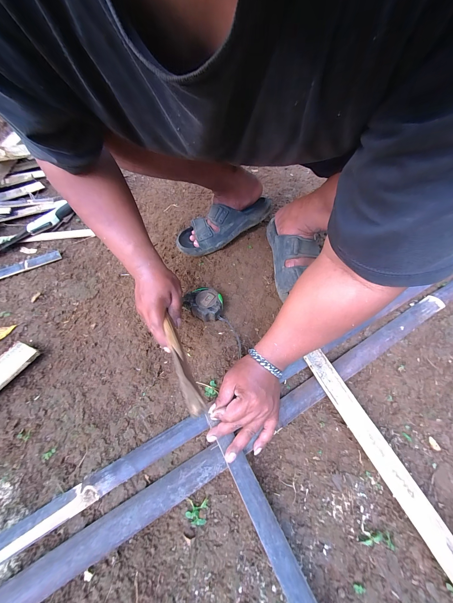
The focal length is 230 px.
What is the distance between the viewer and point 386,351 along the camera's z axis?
0.438 m

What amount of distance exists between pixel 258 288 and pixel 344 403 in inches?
11.21

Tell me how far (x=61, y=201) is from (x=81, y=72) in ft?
2.198

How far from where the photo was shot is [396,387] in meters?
0.404

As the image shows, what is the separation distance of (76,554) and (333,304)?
1.422 feet

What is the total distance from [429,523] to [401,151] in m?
0.434

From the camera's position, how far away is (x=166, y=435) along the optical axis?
0.354m

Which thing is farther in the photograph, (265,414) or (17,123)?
(265,414)

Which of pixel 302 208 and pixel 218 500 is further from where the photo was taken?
pixel 302 208

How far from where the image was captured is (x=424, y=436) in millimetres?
361

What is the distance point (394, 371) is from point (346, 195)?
1.263 ft

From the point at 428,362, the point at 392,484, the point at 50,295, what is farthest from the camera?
the point at 50,295

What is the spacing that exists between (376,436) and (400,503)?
78 millimetres

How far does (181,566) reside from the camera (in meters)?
0.285

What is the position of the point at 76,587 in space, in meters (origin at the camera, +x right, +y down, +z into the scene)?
(-0.184, 0.352, 0.277)

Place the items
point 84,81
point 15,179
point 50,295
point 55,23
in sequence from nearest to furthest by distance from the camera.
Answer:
point 55,23
point 84,81
point 50,295
point 15,179

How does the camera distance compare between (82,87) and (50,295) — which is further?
(50,295)

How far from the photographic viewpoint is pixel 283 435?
14.32 inches

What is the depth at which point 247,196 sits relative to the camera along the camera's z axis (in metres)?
0.569

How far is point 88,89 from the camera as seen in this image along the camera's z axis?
0.192 metres

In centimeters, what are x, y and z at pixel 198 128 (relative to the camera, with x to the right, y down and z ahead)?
(-2.4, -15.2, 19.7)

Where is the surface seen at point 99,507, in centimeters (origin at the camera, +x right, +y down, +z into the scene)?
(-17.7, 28.7, 31.4)

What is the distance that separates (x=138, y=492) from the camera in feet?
1.045
